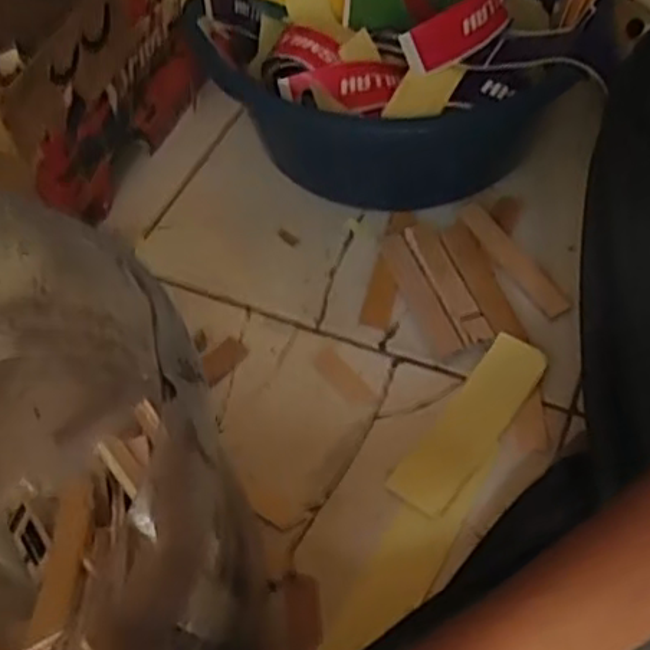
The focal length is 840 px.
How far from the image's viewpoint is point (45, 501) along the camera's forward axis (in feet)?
1.925

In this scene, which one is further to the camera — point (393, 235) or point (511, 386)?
point (393, 235)

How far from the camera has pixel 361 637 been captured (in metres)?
0.529

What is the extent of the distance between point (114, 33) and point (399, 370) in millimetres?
388

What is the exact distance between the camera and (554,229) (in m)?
0.726

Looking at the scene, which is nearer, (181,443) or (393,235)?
(181,443)

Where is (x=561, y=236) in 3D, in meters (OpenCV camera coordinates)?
(0.206, -0.077, 0.723)

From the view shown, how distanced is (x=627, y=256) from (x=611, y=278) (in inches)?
0.75

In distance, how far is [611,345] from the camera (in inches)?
21.15

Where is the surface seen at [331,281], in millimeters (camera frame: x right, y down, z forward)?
(6, -37, 713)

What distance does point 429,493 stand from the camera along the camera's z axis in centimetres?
58.4

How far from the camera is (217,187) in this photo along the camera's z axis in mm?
783

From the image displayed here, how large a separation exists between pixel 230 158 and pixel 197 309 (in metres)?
0.179

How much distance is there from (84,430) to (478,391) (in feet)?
0.974

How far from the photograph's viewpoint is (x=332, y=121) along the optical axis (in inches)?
24.46

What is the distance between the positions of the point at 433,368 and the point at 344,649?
0.729 feet

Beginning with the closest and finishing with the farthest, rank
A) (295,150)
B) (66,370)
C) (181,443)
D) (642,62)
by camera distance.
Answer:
(181,443), (642,62), (66,370), (295,150)

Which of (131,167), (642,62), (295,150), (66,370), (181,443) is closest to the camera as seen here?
(181,443)

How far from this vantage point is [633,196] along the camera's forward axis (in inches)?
20.55

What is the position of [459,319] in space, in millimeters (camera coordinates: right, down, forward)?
(107, -4, 663)

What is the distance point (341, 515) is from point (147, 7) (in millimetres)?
491

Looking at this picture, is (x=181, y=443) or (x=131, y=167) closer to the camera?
(x=181, y=443)

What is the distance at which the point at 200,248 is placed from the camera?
28.88 inches
